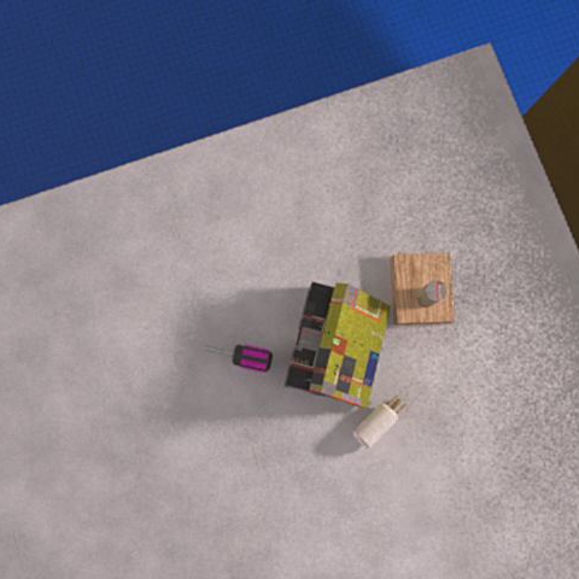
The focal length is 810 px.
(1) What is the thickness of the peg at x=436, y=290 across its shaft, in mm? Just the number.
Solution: 22
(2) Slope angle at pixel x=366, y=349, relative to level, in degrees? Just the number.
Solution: 47
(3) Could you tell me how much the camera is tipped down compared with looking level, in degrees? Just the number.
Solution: 80
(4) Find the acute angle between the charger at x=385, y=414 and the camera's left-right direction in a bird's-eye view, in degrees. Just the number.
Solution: 45
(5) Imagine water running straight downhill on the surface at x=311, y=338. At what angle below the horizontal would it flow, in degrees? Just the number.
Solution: 0
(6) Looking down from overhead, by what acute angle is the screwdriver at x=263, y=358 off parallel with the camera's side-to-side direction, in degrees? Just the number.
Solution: 11
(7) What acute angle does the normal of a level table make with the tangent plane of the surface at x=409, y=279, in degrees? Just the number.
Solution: 90
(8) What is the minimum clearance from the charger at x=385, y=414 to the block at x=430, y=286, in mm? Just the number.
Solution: 78
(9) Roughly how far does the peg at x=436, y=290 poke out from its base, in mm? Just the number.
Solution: 51
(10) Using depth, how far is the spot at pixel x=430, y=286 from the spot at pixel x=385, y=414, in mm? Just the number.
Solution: 146
